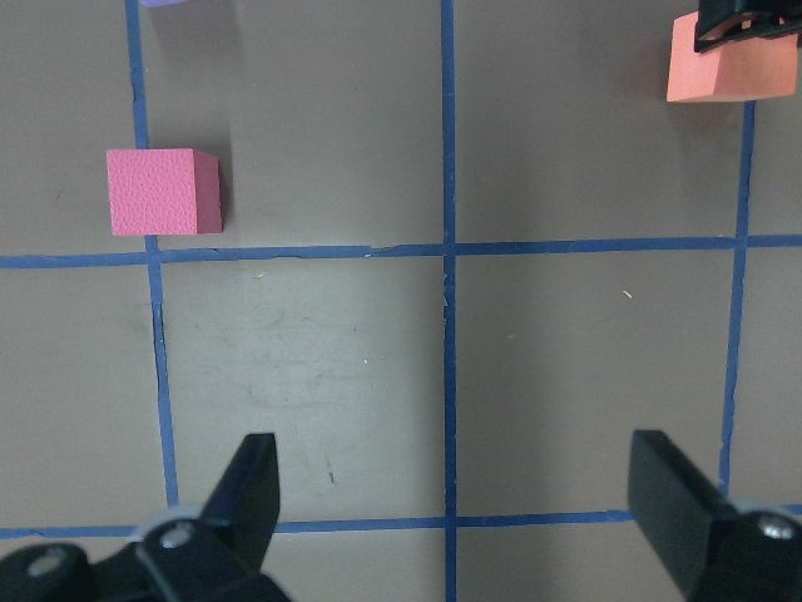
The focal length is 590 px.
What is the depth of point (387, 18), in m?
0.449
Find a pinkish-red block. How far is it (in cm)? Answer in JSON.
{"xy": [163, 188], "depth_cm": 40.7}
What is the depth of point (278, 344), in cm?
48.7
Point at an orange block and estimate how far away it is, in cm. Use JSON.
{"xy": [749, 69], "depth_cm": 40.0}
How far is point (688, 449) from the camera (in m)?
0.508
